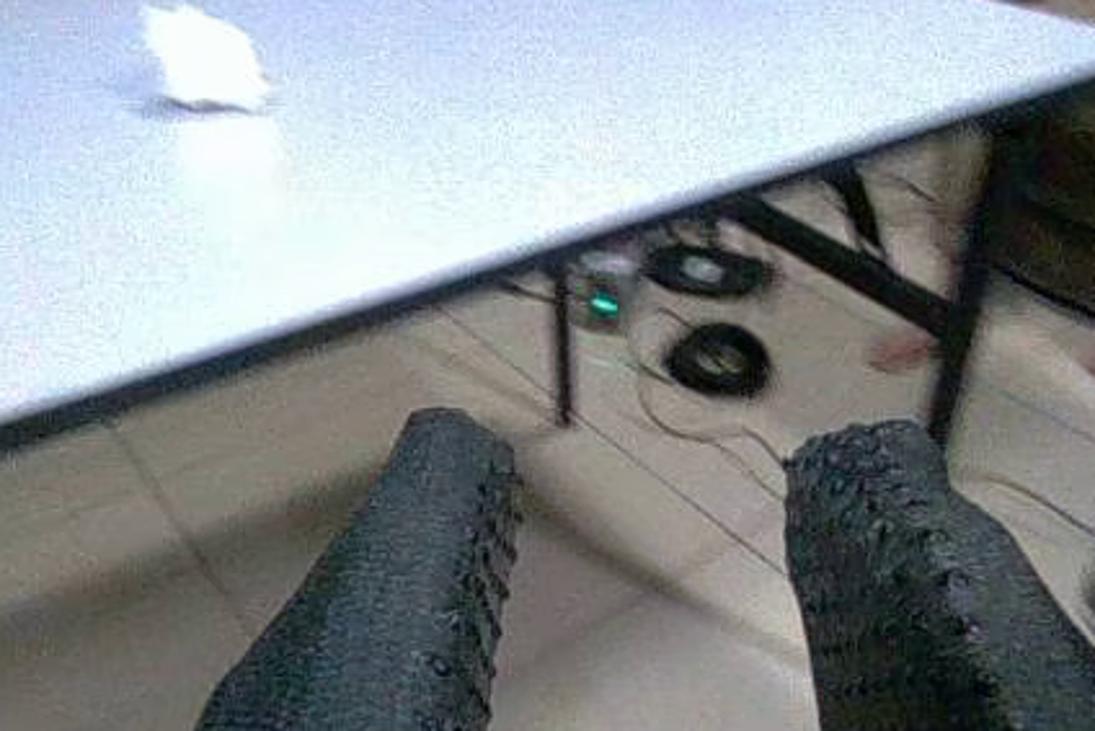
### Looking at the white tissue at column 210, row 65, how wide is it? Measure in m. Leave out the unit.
0.052

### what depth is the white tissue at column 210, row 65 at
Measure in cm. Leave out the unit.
56.8

